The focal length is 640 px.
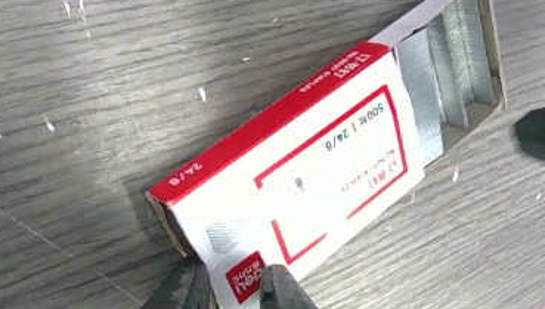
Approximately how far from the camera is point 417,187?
0.191m

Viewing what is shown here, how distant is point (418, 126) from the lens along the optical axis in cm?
17.1

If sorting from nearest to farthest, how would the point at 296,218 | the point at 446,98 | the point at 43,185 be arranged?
the point at 43,185 < the point at 296,218 < the point at 446,98

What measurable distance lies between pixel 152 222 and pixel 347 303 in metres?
0.071

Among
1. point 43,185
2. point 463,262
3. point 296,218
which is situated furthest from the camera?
point 463,262

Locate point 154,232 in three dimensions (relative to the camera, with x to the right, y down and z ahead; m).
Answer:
(-0.027, 0.018, 0.141)

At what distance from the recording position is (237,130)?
14.7 centimetres

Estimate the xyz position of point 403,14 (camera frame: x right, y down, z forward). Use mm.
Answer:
(34, -37, 173)

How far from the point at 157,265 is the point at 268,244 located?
0.026 meters

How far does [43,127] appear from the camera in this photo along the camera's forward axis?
0.399ft

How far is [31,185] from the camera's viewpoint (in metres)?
0.122

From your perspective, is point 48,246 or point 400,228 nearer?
point 48,246

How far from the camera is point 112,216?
13.4 centimetres

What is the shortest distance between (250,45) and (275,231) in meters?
0.043

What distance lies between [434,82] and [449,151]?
3.3cm

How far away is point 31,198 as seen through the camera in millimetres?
122

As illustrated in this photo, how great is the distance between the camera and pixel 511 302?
236 mm

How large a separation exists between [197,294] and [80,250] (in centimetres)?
2.8

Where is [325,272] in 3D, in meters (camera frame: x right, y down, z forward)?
(0.014, 0.033, 0.176)

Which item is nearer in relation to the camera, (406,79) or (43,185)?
(43,185)

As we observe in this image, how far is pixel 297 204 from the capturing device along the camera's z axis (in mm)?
148

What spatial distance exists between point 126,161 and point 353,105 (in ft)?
0.180

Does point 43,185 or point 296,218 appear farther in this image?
point 296,218
